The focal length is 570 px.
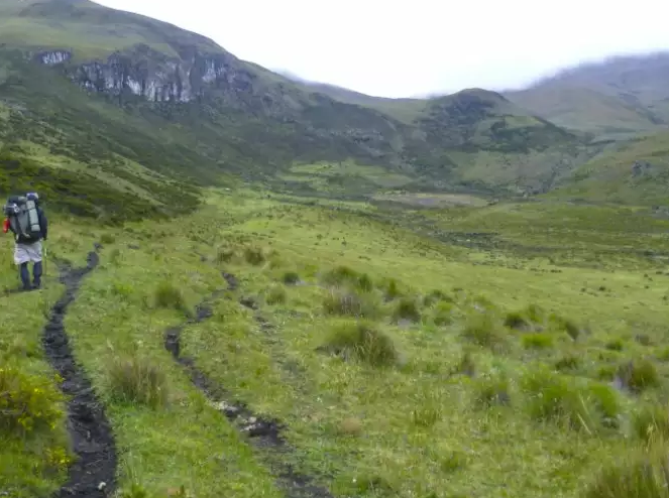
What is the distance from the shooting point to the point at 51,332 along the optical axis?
13.1 m

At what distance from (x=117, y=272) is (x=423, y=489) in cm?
1608

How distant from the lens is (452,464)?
8.51 meters

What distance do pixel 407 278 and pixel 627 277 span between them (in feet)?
84.7

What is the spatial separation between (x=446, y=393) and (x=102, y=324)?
8352mm

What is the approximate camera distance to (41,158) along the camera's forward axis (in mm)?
76322

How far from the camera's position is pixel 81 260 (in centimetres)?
2311

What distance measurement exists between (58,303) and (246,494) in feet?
34.3

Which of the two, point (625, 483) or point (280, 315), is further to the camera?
point (280, 315)

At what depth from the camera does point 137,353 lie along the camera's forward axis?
12118 millimetres

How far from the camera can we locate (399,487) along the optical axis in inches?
304

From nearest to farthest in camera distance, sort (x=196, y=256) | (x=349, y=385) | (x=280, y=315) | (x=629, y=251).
(x=349, y=385), (x=280, y=315), (x=196, y=256), (x=629, y=251)

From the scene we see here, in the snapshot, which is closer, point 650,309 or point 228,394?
point 228,394

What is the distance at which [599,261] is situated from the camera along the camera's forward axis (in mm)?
64929

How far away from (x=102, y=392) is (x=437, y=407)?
5983mm

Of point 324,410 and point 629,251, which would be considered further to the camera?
point 629,251

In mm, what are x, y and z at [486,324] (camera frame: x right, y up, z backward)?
(4900, -2418, -18295)

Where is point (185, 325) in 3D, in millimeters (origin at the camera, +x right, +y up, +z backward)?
(-4012, -2052, -15569)

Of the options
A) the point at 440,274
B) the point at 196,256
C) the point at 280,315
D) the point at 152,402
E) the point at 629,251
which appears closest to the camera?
the point at 152,402

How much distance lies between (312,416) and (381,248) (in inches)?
1862

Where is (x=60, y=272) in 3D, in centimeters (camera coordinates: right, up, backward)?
(-943, -82, -2002)

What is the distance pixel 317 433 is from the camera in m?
9.60

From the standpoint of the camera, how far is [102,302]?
16100 mm
